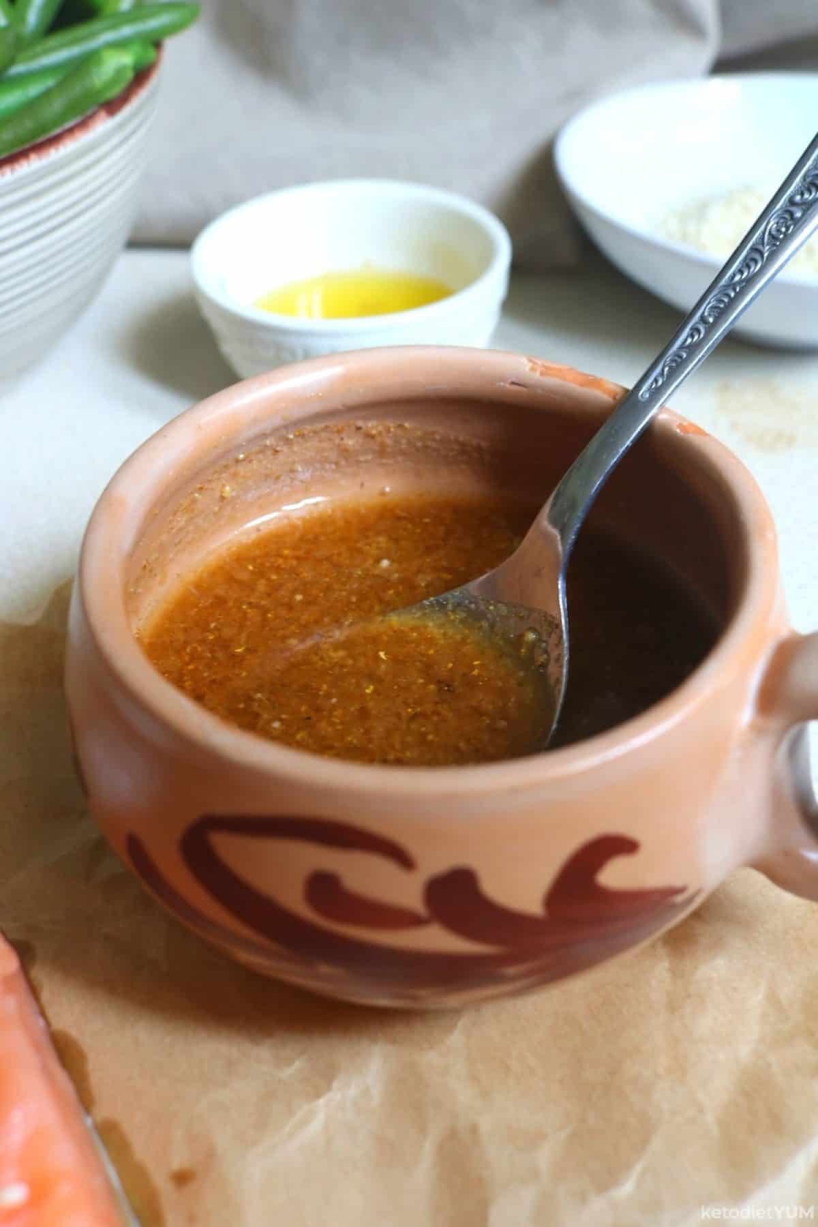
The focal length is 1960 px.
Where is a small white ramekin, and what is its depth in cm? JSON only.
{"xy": [348, 245], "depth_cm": 48.2}
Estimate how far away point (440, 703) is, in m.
0.307
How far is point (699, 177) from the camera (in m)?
0.505
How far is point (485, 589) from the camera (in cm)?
33.1
